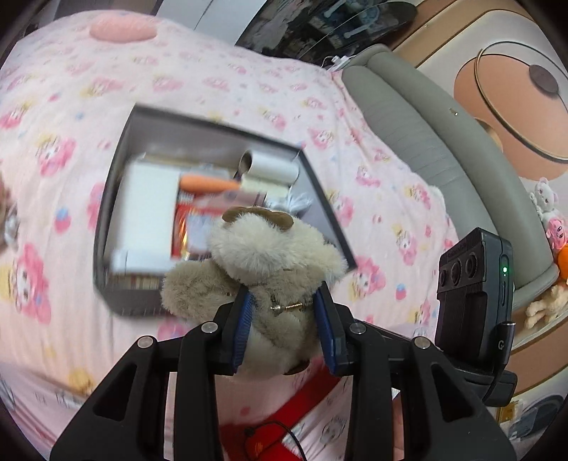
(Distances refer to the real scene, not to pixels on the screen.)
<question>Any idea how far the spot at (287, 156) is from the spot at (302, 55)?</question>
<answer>about 186.4 cm</answer>
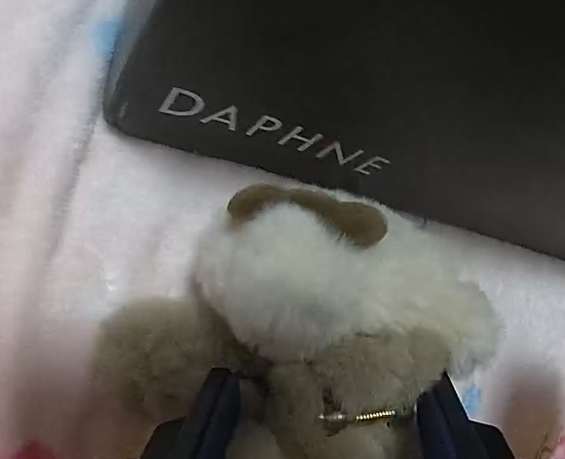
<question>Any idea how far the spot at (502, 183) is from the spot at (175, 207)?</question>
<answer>about 11.1 cm</answer>
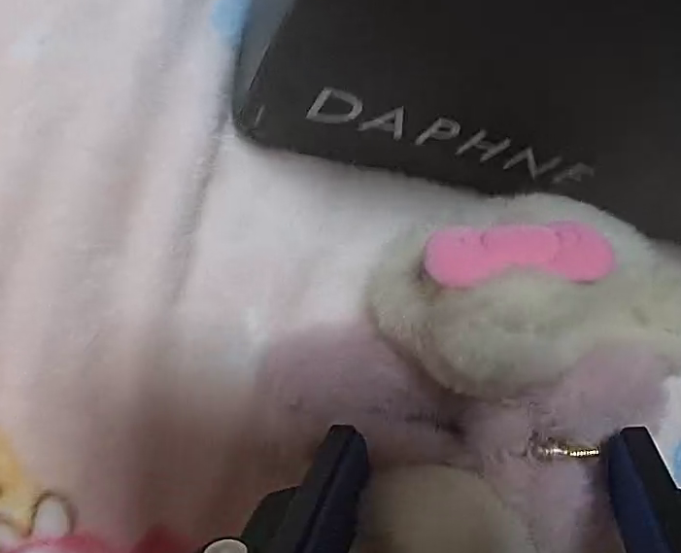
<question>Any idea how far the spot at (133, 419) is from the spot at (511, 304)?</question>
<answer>about 8.3 cm</answer>
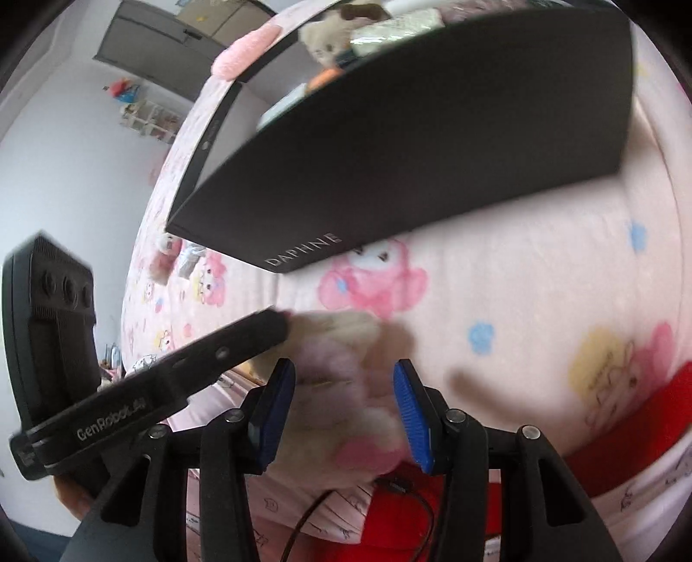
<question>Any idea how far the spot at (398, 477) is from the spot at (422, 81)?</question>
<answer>about 21.5 cm</answer>
